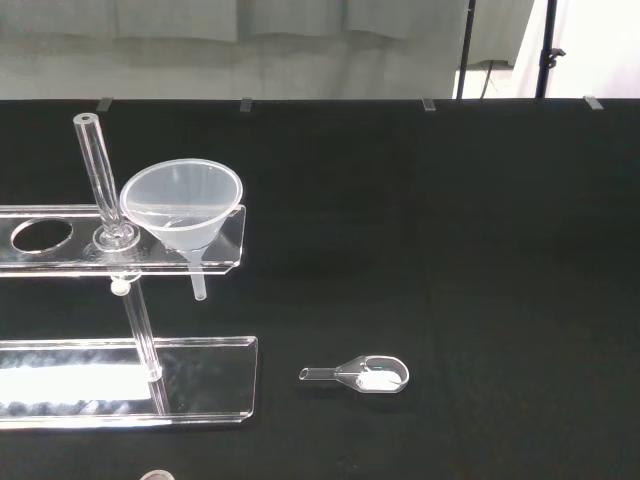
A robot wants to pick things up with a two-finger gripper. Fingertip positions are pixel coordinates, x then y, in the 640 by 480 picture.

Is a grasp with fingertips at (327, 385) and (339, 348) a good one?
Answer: No

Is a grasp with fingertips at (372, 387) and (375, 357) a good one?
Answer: Yes

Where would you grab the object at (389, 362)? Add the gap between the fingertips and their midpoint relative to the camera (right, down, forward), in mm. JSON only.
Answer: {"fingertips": [[361, 399], [380, 346]], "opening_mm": 68, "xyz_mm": [48, 130, 604]}

